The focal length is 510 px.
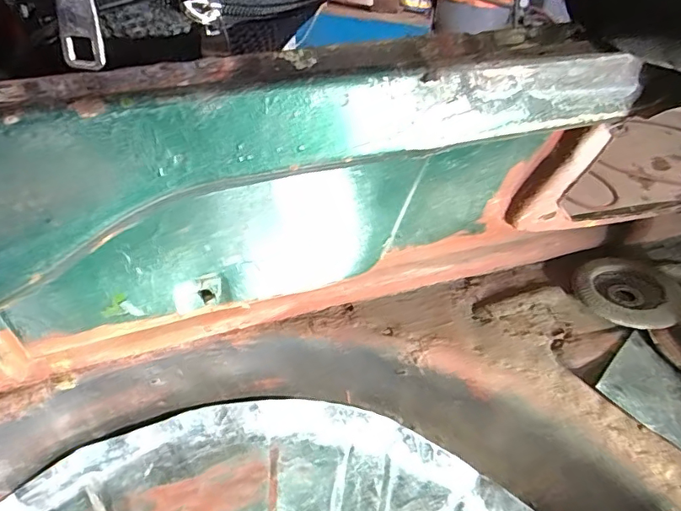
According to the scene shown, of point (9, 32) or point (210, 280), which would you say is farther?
point (210, 280)

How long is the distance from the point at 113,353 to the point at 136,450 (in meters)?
0.107

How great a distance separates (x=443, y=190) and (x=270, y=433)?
257mm

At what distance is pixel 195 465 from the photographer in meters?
0.428

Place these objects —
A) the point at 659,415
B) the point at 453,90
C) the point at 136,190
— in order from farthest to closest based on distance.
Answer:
the point at 659,415 → the point at 453,90 → the point at 136,190

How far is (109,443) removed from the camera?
424 millimetres

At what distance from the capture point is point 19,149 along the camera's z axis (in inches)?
6.09

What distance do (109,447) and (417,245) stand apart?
0.300 metres

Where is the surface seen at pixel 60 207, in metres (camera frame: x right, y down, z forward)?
(-0.089, -0.015, 0.164)

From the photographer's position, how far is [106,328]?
0.318m

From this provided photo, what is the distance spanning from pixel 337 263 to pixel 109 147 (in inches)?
8.10

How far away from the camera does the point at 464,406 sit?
0.416m

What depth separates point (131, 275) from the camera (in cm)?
29.6

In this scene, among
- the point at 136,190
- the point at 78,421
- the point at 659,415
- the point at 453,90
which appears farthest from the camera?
the point at 78,421

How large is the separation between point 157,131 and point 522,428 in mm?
348

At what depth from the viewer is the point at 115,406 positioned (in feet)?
1.346

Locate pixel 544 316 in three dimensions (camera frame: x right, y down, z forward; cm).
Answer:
(16.9, 5.1, 42.4)

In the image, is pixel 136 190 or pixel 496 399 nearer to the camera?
pixel 136 190

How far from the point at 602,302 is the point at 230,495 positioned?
342 millimetres

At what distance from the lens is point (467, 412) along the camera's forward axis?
1.373ft

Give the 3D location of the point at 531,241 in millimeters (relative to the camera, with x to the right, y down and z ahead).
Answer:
(171, -12, 456)

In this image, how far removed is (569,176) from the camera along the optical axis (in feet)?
1.140

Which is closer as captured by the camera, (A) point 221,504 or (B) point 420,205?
(B) point 420,205
